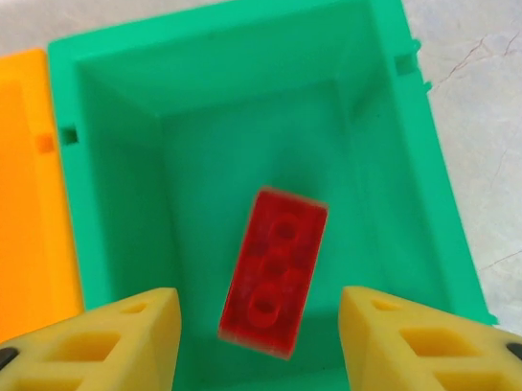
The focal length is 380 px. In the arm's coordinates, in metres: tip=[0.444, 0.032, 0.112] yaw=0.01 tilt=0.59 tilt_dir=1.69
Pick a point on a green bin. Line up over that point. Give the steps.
Green bin: at (123, 183)
Spot straight below the gripper: (267, 274)
Offset right in the picture ≈ -0.054 m
Offset up in the picture ≈ 0.035 m
Picture right, in the arm's axes = (cos(yaw), sin(yaw)) = (cos(0.01), sin(0.01)) = (1.000, 0.010)
Picture up, in the arm's axes = (-sin(yaw), cos(yaw)) = (-0.010, 1.000)
Move = offset right × picture right + offset up × picture up = -0.054 × (1.000, 0.010) + 0.035 × (-0.010, 1.000) = (-0.054, 0.034) m
Goal = tip + move = (0.444, 0.032) + (-0.054, 0.034) = (0.390, 0.066) m
Length of the move = √((-0.054)² + 0.034²) = 0.064 m
Lined up before the move (within 0.02 m)? 0.064 ≥ 0.02, so no
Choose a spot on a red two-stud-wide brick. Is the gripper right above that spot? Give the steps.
Red two-stud-wide brick: at (273, 271)
Spot straight below the gripper: (267, 274)
Offset right in the picture ≈ 0.003 m
Offset up in the picture ≈ 0.001 m
Picture right, in the arm's axes = (cos(yaw), sin(yaw)) = (cos(0.01), sin(0.01)) = (1.000, 0.010)
Picture up, in the arm's axes = (-sin(yaw), cos(yaw)) = (-0.010, 1.000)
Move = offset right × picture right + offset up × picture up = 0.003 × (1.000, 0.010) + 0.001 × (-0.010, 1.000) = (0.003, 0.001) m
Goal = tip + move = (0.444, 0.032) + (0.003, 0.001) = (0.447, 0.033) m
Length of the move = √(0.003² + 0.001²) = 0.003 m
Lined up (within 0.02 m)? 0.003 < 0.02, so yes
